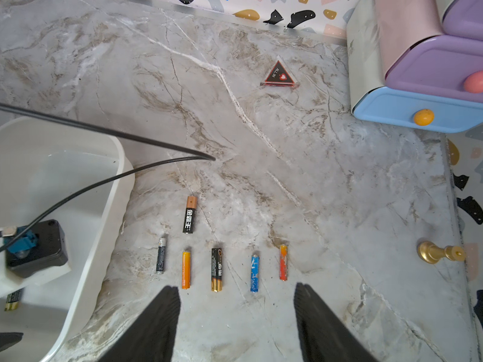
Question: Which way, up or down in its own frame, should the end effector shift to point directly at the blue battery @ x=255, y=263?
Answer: down

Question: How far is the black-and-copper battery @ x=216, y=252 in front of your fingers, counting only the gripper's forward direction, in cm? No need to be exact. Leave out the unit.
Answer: 14

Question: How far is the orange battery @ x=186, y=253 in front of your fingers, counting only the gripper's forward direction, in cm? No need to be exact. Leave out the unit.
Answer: 14

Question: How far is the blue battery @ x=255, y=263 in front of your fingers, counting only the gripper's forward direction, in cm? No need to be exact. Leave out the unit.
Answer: 13

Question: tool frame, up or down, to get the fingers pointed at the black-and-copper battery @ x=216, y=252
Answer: down

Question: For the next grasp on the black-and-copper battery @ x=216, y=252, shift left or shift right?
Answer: left

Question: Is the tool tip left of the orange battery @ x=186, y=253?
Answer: no

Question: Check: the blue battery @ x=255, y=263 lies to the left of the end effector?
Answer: no

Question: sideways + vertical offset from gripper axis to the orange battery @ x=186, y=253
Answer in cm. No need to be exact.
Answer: 7 left, 11 down

